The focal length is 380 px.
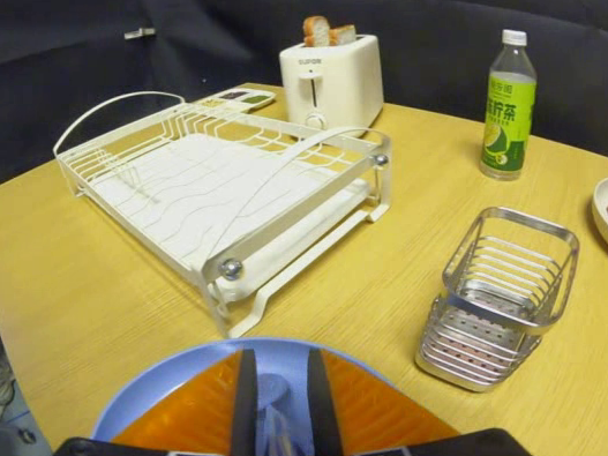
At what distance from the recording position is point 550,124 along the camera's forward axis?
55.3 cm

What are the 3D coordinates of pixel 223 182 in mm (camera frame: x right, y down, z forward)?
(-101, -64, 463)

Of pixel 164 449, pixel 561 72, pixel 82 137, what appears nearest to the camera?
pixel 164 449

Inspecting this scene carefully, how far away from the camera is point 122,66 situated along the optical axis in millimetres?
875

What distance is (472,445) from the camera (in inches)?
2.71

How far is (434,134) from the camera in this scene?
547 millimetres

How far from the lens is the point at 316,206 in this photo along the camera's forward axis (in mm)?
302

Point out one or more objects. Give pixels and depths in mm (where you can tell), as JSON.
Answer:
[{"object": "metal wire basket", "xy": [500, 297]}, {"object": "round light-blue plate", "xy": [151, 389]}, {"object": "white wire dish rack", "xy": [225, 193]}, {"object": "wooden table", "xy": [88, 291], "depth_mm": 321}]

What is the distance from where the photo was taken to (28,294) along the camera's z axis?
0.31m

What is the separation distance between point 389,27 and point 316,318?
631mm

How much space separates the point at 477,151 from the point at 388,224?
0.23 metres

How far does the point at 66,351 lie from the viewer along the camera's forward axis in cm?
25.2

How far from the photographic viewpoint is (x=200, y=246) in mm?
361

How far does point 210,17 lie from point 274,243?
0.82 meters

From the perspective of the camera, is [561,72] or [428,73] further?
[428,73]

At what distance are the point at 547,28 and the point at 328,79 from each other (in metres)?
0.41

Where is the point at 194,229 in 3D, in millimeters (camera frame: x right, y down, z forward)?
(-115, 2, 387)

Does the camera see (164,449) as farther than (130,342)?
No
